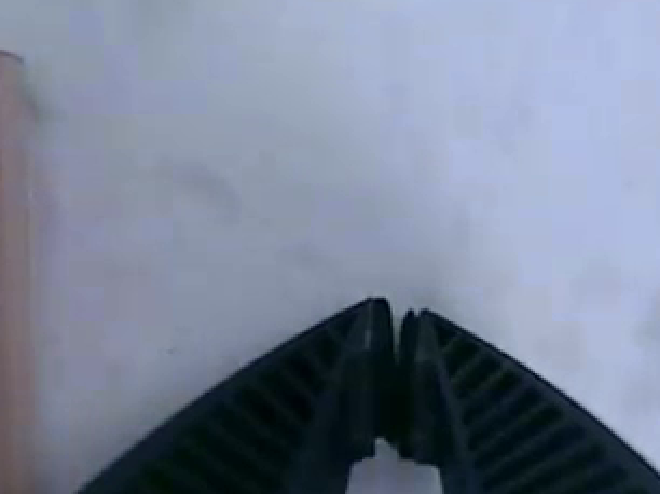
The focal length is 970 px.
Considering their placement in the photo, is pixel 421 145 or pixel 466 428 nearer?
pixel 466 428

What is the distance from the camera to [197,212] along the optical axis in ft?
0.423

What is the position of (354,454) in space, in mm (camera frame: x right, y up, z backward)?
(3, -25, -119)

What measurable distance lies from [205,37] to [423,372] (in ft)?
0.171

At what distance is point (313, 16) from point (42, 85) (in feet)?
0.120

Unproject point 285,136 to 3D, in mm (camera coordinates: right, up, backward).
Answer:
(-6, 14, -127)

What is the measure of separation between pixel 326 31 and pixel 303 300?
0.116 ft

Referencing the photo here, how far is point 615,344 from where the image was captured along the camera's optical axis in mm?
122

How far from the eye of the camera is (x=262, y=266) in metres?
0.128

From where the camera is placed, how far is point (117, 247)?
5.13 inches

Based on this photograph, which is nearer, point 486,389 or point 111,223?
point 486,389

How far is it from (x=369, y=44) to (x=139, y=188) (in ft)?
0.116

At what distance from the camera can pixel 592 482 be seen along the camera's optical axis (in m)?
0.094

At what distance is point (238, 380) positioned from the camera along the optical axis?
4.37 inches

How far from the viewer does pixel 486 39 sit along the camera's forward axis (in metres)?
0.124

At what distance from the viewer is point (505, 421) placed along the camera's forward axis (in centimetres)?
10.3

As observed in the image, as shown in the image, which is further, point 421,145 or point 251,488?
point 421,145

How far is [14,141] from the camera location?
0.126 meters

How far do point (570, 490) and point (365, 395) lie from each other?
3.0 centimetres

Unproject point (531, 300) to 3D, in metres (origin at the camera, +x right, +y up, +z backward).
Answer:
(0.026, -0.007, -0.123)

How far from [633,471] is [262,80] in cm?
6.7
